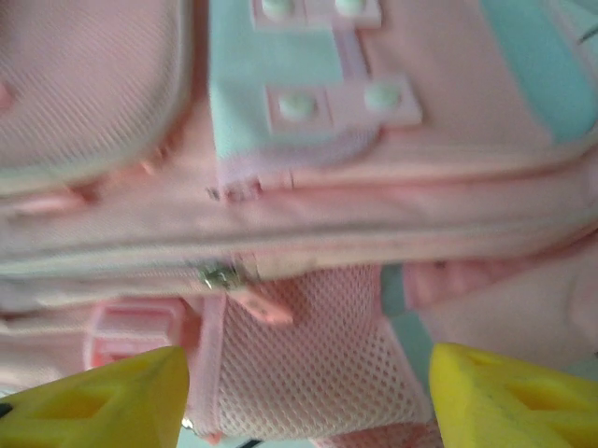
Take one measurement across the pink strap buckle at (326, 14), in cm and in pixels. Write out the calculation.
Physical size ≈ 5.9 cm
Edges: (252, 14), (381, 14)
Size in pixels = 381 - 252 = 129 px
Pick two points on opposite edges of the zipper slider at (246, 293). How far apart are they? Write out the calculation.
Physical size ≈ 3.9 cm
Edges: (205, 267), (291, 322)
Size in pixels = √((291 - 205)² + (322 - 267)²) = 102 px
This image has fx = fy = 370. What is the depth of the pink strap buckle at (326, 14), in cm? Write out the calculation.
Distance = focal length × physical size / size in pixels = 370 × 5.9 / 129 = 16.9 cm
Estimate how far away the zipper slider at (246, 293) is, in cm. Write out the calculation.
Distance = focal length × physical size / size in pixels = 370 × 3.9 / 102 = 14.1 cm
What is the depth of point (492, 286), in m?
0.144
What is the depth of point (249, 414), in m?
0.127
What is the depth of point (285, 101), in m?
0.144
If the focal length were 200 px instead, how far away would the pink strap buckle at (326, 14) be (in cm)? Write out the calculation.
Distance = focal length × physical size / size in pixels = 200 × 5.9 / 129 = 9.1 cm
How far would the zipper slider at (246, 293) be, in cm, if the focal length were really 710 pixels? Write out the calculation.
Distance = focal length × physical size / size in pixels = 710 × 3.9 / 102 = 27.1 cm
